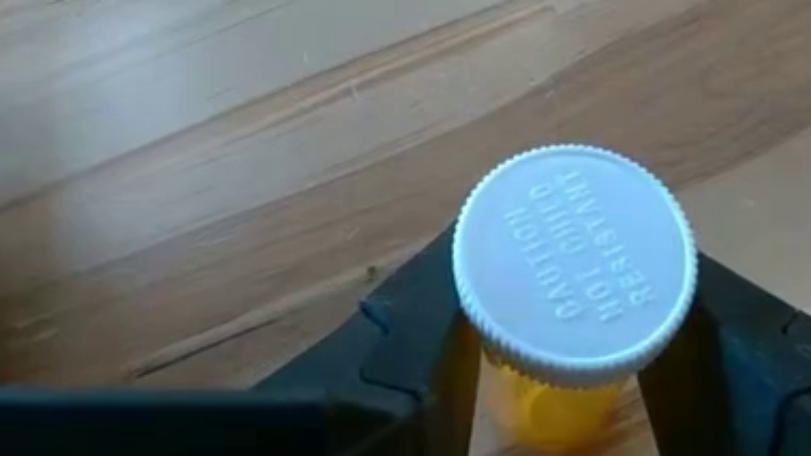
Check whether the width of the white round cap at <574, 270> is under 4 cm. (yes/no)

yes

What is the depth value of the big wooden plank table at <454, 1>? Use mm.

208 mm

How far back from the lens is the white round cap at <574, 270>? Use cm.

7.7 cm

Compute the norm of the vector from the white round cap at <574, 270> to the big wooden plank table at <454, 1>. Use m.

0.144 m

